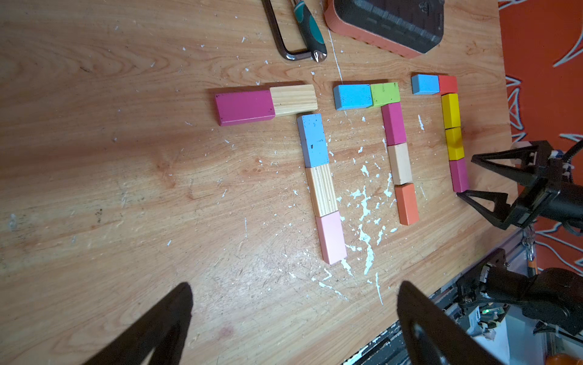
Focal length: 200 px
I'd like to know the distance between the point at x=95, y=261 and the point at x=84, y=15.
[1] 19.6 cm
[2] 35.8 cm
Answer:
1
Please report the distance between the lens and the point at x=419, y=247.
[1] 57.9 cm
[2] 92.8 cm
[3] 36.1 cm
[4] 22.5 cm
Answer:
3
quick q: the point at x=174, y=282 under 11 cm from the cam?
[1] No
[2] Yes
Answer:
1
